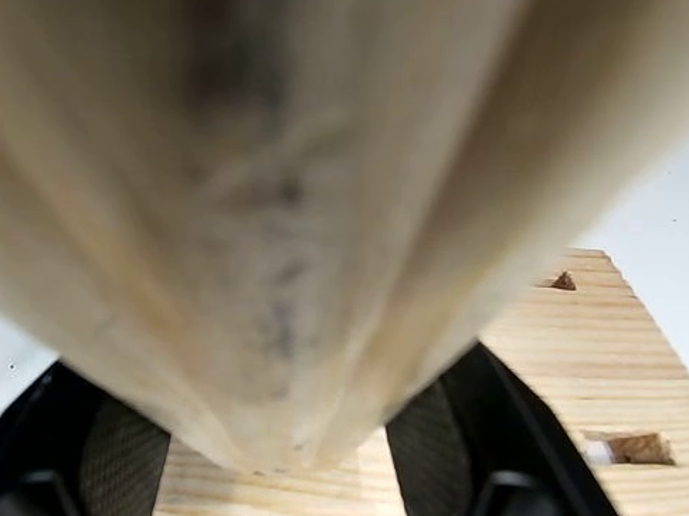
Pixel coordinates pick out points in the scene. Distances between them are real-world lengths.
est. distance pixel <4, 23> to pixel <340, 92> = 0.04 meters
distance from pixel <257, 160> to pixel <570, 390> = 0.15 meters
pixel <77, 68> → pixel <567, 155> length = 0.06 meters
